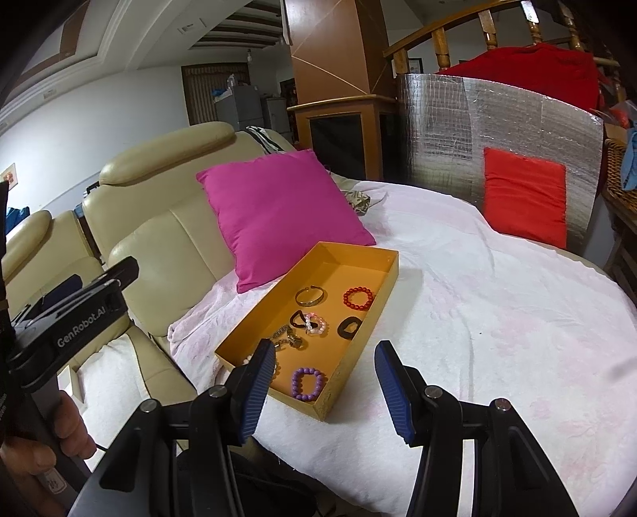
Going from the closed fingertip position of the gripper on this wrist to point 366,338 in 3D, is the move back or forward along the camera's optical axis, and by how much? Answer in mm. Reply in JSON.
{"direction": "forward", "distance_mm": 274}

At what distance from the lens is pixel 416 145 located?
98.6 cm

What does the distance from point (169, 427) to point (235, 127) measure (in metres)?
4.579

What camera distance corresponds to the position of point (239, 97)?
3146 millimetres

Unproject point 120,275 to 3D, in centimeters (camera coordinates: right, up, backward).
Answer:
(-14.0, 0.4, -12.7)

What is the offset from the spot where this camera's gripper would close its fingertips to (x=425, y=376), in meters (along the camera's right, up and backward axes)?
(0.158, -0.112, -0.207)

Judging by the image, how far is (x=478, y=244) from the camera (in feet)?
1.915

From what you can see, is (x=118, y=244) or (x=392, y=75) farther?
(x=392, y=75)

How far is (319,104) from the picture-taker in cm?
88.5

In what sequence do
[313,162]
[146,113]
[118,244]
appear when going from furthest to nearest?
[146,113] → [313,162] → [118,244]

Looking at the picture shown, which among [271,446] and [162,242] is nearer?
[271,446]

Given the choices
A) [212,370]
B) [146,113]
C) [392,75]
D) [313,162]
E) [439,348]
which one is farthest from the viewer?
[146,113]

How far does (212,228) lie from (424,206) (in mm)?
646

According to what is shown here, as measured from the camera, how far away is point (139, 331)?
1.893ft

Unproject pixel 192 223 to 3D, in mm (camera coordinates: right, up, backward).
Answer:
(-354, 157, -584)

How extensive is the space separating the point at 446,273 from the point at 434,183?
0.754 metres

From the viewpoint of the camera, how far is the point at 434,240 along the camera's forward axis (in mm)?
665

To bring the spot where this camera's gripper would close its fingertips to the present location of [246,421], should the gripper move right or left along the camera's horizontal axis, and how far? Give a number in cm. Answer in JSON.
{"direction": "left", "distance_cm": 2.8}

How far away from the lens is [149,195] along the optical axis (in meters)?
0.573

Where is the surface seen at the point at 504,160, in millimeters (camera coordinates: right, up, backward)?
(764, 506, -726)

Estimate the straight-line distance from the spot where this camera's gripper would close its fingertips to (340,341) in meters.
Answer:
0.300

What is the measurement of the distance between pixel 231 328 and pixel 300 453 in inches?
11.75

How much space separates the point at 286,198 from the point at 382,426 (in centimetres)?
53.9

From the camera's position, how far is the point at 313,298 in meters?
0.523

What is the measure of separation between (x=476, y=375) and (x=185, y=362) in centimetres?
57.6

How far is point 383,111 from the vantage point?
860 millimetres

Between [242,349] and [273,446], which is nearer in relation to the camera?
[273,446]
